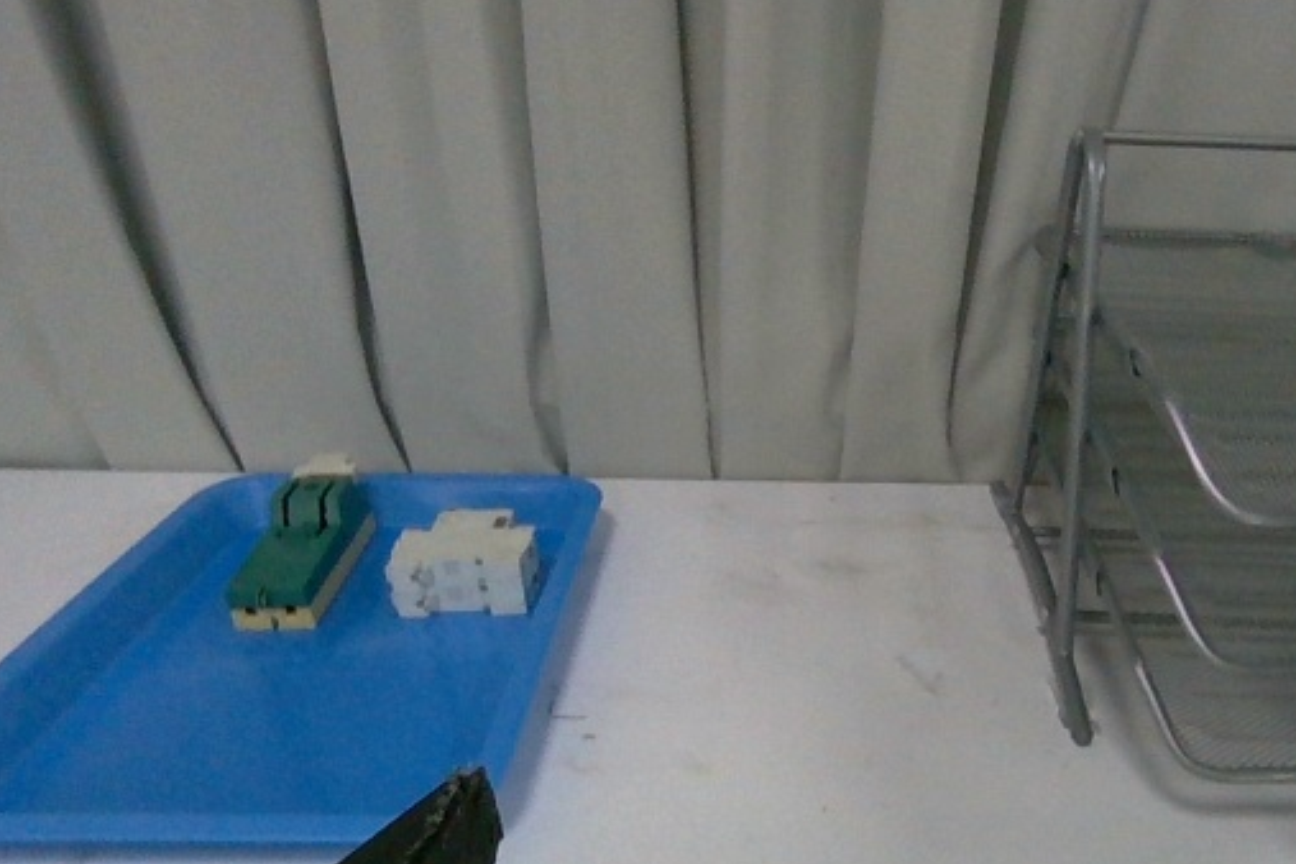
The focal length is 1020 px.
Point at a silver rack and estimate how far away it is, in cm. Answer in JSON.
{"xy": [1210, 453], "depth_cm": 37.6}
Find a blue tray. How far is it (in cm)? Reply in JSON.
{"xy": [139, 709], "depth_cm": 52.5}
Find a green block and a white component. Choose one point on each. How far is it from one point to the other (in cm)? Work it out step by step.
Green block: pixel (302, 555), depth ≈ 58.6 cm
White component: pixel (463, 566), depth ≈ 56.7 cm
Offset in the image plane ≈ 10.0 cm
Depth offset = 58.6 − 56.7 = 1.9 cm
Total distance = √(offset in the image plane² + depth offset²) = √(10.0² + 1.9²) = 10.2 cm
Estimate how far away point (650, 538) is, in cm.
67.3
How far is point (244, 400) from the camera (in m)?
0.698
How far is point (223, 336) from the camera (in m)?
0.670
